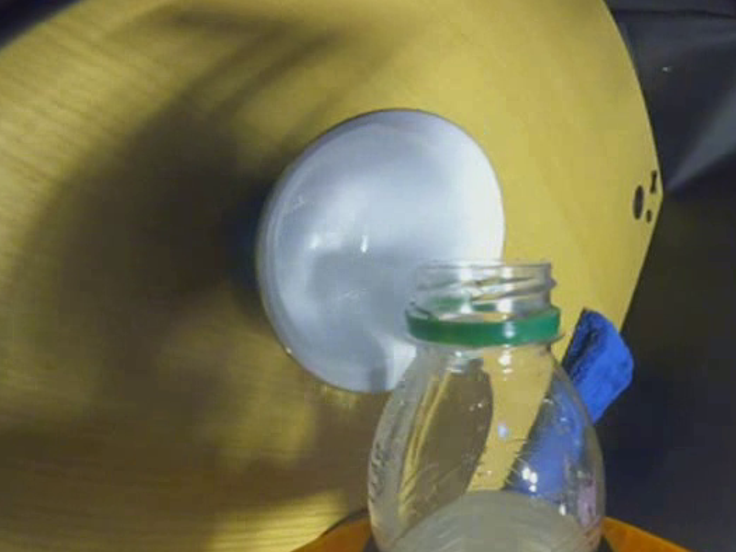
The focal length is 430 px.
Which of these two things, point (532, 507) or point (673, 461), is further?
point (673, 461)

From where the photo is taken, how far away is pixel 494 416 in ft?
0.28

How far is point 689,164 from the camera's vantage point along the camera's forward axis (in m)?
0.47

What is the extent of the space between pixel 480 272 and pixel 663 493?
0.42 metres

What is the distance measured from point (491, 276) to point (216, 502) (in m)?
0.12

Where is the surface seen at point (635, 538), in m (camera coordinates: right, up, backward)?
(0.077, -0.087, -0.083)

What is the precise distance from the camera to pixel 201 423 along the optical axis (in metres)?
0.12

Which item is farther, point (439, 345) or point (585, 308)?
point (585, 308)

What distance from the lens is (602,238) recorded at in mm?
364

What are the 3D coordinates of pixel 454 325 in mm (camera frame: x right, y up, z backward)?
(19, -12, -90)

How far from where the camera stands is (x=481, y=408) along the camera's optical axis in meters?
0.09

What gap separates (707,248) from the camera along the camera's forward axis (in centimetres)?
42.3

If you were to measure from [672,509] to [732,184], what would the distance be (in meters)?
0.50

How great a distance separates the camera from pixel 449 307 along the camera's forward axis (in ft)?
0.30

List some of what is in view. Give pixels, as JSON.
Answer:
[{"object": "open teacup", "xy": [380, 247]}]

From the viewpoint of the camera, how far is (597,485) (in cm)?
8.5

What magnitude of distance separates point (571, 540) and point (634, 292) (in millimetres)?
501

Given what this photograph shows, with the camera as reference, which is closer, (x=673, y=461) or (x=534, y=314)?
(x=534, y=314)
